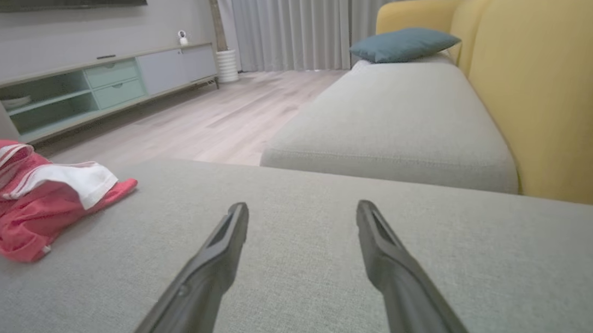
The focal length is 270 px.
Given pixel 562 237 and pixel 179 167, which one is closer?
pixel 562 237

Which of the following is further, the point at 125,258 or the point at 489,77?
the point at 489,77

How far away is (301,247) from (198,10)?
3724 millimetres

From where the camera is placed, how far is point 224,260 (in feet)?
0.26

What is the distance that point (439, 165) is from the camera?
522 millimetres

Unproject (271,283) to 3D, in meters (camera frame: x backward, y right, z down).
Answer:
(-0.242, -0.024, 0.109)

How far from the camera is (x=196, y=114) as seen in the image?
229.2 centimetres

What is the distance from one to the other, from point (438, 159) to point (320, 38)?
352.2cm

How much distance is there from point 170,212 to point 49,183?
17.2cm

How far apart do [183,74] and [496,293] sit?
299.7 centimetres

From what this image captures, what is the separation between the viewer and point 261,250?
11.06 inches

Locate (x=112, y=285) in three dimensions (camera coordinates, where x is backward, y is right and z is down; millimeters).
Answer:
(-264, -190, 123)

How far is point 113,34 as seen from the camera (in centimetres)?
238.7

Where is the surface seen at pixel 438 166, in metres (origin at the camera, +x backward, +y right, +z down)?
(-0.523, 0.278, 0.000)

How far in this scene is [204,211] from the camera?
14.33 inches

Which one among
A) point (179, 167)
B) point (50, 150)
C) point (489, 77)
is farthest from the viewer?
point (50, 150)

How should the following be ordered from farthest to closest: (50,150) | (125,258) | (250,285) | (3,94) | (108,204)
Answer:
1. (50,150)
2. (3,94)
3. (108,204)
4. (125,258)
5. (250,285)

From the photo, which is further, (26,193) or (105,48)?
(105,48)

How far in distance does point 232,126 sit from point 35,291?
1.73m

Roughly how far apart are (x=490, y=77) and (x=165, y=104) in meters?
2.75

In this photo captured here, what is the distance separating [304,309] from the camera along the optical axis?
21.5cm

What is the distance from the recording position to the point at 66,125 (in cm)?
181.6

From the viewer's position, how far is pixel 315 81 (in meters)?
3.12
